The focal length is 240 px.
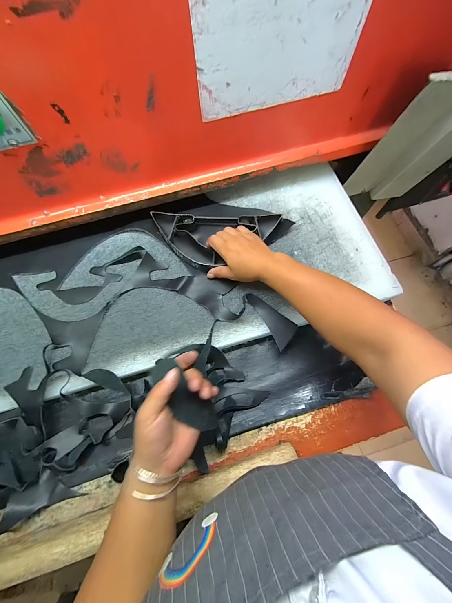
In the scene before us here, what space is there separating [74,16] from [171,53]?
104 millimetres

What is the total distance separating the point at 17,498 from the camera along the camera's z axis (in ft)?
1.20

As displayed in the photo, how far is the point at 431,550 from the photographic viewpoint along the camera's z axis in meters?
0.15

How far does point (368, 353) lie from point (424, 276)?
69.47 inches

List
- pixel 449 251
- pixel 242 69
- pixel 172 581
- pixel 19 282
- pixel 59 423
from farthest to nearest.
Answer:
1. pixel 449 251
2. pixel 19 282
3. pixel 59 423
4. pixel 242 69
5. pixel 172 581

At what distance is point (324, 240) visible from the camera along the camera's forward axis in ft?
1.68

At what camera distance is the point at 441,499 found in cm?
18.5

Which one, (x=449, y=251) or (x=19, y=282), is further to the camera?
(x=449, y=251)

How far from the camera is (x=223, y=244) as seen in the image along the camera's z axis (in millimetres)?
427

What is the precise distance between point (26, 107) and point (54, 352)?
0.37m

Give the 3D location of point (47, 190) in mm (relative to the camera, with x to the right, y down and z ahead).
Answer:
(-311, -194, 422)

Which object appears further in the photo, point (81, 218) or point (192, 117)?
point (81, 218)

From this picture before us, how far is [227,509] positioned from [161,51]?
52.0cm

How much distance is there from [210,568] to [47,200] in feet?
1.83

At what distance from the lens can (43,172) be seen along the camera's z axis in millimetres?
392

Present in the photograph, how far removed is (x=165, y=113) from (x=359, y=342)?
435 millimetres

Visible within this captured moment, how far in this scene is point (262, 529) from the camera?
0.19 metres

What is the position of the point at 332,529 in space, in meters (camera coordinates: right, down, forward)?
(0.076, 0.162, 0.172)

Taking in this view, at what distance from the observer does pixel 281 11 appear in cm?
30.3

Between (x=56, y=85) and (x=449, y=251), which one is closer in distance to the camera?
(x=56, y=85)

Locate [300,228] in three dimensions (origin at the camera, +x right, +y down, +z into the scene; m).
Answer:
(0.161, -0.158, 0.526)

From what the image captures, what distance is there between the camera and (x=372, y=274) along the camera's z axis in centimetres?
48.6

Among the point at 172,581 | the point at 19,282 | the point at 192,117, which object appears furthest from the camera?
the point at 19,282
